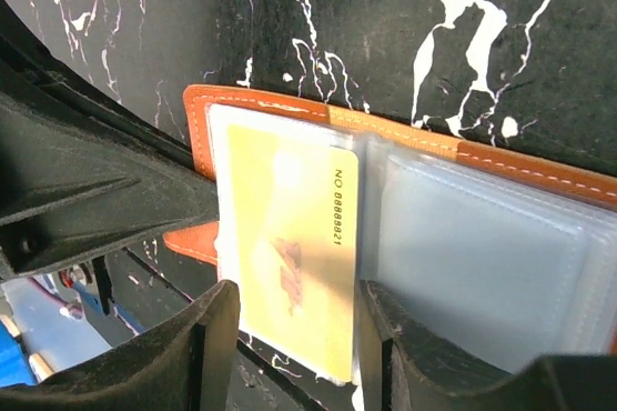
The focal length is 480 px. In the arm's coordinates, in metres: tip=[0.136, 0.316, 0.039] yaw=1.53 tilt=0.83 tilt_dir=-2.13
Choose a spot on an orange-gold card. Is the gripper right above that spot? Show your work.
Orange-gold card: at (294, 176)
Where the gripper would land: (324, 273)
Error right in the picture ≈ -0.013 m
Error up in the picture ≈ 0.030 m
Picture right, in the arm's axes = (cos(yaw), sin(yaw)) = (cos(1.53), sin(1.53)) = (0.041, 0.999)
Picture up, in the arm's axes = (-sin(yaw), cos(yaw)) = (-0.999, 0.041)
Move = error right · picture right + error up · picture up = -0.013 · (0.041, 0.999) + 0.030 · (-0.999, 0.041) = (-0.031, -0.012) m
Target = tip + move = (0.136, 0.316) + (-0.031, -0.012) = (0.105, 0.304) m
Distance to move = √((-0.031)² + (-0.012)²) = 0.033 m
Lined up (within 0.02 m)? 0.033 ≥ 0.02, so no
